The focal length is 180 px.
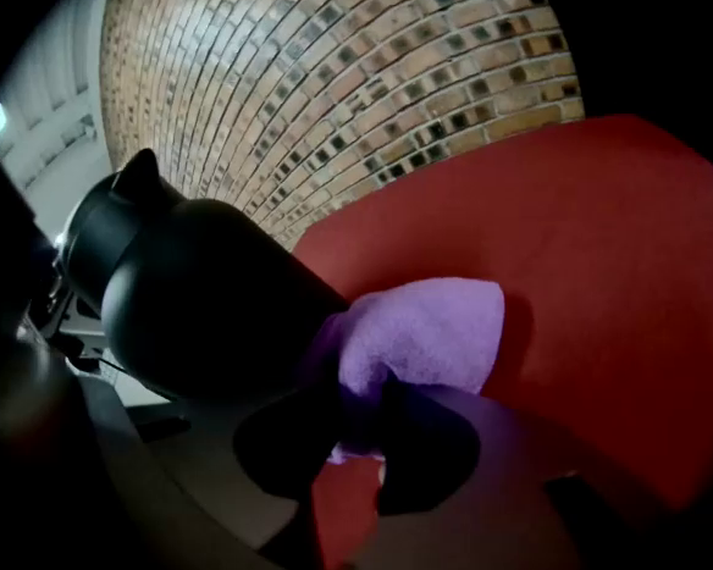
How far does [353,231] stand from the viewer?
318 millimetres

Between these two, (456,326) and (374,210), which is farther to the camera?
(374,210)

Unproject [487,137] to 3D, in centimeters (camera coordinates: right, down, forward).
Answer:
(36.1, -40.3, 35.0)

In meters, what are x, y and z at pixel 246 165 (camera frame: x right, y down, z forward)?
(-0.483, -0.513, 0.640)

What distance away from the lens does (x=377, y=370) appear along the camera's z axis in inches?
3.46

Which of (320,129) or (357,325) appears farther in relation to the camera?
(320,129)

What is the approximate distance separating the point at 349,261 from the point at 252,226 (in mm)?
176

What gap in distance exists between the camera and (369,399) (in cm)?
8.5

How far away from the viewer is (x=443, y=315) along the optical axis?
87 millimetres

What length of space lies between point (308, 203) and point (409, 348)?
81.1cm

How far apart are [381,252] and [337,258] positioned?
0.090 m

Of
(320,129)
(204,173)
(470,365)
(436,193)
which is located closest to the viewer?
(470,365)

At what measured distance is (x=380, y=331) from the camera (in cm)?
9.3

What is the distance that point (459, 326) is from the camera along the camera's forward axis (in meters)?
0.084

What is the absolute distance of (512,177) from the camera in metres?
0.155

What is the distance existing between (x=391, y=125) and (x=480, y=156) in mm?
340

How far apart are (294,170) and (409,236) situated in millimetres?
641

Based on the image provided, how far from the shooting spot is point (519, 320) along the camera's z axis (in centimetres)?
9.6

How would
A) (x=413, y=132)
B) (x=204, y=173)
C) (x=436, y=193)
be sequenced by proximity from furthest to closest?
(x=204, y=173) → (x=413, y=132) → (x=436, y=193)

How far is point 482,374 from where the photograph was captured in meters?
0.081

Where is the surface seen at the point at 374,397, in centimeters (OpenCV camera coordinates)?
(0.9, 5.7, 8.5)

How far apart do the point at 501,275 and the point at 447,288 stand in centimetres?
6.8

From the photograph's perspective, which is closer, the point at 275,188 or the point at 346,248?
the point at 346,248
